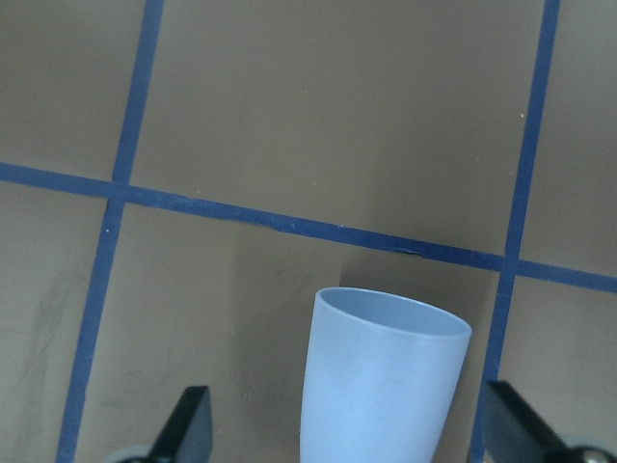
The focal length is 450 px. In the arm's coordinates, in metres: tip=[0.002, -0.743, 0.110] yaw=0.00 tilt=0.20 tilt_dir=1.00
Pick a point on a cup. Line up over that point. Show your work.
Cup: pixel (387, 356)
Going straight down, the gripper lands at: (326, 364)
Gap right in the image ~ 0.025 m
Gap up in the image ~ 0.005 m
Image right, in the arm's axes = (cos(yaw), sin(yaw)) = (cos(0.00), sin(0.00)) = (1.000, 0.000)
Image up, in the arm's axes = (-sin(yaw), cos(yaw)) = (0.000, 1.000)
Move = gap right * image right + gap up * image up = 0.025 * (1.000, 0.000) + 0.005 * (0.000, 1.000) = (0.025, 0.005) m
Goal = tip + move = (0.002, -0.743) + (0.025, 0.005) = (0.027, -0.738) m
Length of the move = sqrt(0.025**2 + 0.005**2) = 0.025 m
Already lined up (within 0.02 m)? 0.025 >= 0.02, so no
